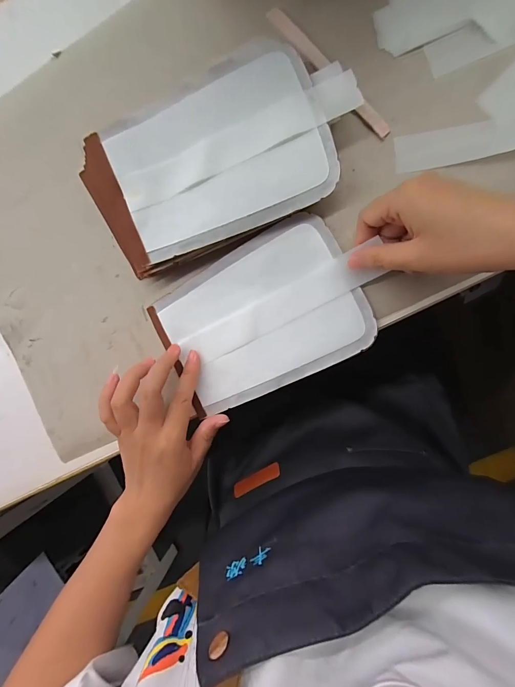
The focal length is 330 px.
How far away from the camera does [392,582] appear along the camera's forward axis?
190 millimetres

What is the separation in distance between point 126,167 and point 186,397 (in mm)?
207

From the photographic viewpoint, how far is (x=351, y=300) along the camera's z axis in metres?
0.291

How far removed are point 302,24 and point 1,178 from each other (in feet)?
1.025

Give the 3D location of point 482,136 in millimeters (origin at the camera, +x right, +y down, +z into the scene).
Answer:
(183, -168, 267)

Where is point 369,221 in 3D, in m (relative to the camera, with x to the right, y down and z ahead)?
(0.087, -0.095, 0.255)

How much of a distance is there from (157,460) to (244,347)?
0.419 ft

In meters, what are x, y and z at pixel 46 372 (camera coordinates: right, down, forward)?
(-0.223, 0.031, 0.348)

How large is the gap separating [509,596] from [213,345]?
265 millimetres

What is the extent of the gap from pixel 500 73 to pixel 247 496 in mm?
475

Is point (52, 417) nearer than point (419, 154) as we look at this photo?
No

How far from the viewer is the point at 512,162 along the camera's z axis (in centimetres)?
26.6

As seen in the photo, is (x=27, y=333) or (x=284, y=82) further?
(x=27, y=333)

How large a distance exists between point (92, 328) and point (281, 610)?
29.1cm

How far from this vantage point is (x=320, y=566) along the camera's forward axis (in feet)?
0.738

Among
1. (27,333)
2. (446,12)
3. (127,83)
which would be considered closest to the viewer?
(446,12)

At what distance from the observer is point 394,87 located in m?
0.278

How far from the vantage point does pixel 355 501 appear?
26.8 cm

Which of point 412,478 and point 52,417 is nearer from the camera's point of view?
point 412,478

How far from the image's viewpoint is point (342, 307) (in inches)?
11.58

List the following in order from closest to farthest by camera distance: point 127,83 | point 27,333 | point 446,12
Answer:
point 446,12 < point 127,83 < point 27,333

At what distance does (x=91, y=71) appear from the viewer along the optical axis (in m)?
0.314

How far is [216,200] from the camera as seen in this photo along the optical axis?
284 millimetres
